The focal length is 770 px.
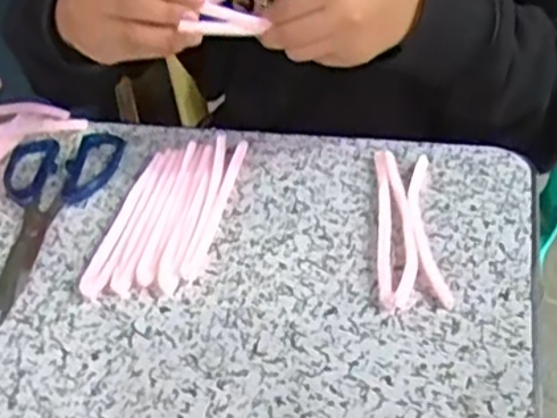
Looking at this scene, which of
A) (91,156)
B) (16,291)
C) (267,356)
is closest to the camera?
(267,356)

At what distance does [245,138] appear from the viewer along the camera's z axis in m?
0.566

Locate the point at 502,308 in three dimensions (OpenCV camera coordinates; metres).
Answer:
(0.121, 0.054, 0.413)

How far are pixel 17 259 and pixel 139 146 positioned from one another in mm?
134

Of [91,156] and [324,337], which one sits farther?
[91,156]

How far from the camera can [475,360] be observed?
1.265ft

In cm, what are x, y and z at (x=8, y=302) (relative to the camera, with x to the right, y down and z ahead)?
(-15.5, 5.4, 45.0)

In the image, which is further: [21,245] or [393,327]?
[21,245]

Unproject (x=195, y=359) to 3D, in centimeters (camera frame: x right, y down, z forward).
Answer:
(-4.3, 7.8, 40.4)

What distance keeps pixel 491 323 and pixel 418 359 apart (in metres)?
0.046

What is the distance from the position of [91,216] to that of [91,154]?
0.230 feet

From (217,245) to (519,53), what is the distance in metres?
0.250

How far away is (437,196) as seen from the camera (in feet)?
1.632

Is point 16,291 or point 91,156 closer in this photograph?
point 16,291

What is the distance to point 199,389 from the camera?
388 millimetres

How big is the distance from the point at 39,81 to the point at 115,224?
24.1cm

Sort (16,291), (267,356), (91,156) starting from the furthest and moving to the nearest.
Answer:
1. (91,156)
2. (16,291)
3. (267,356)

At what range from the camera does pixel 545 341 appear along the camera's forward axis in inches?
48.74

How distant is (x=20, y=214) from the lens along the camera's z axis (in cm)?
51.4

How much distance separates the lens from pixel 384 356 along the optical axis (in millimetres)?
394

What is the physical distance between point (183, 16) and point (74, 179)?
15.0 cm

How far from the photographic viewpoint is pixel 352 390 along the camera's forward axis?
14.88 inches

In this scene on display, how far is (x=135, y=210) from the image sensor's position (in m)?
0.499
